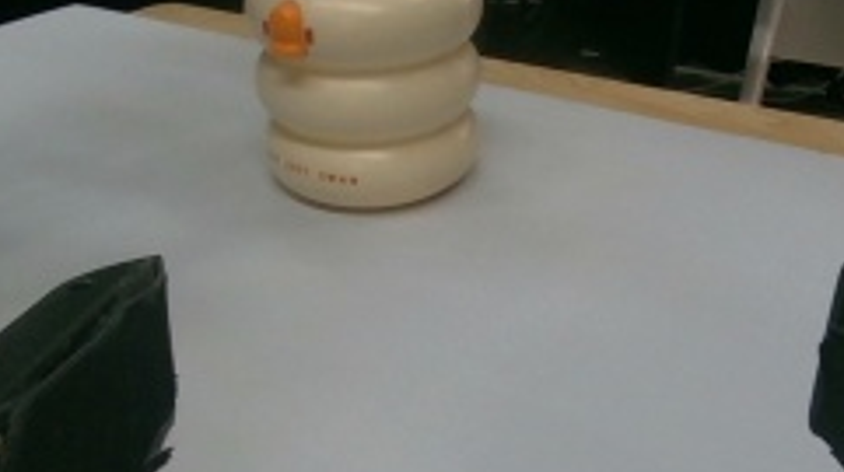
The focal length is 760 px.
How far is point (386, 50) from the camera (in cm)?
30.2
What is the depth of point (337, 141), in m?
0.325
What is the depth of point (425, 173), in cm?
33.7
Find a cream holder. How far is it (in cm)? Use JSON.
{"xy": [362, 8], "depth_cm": 29.4}
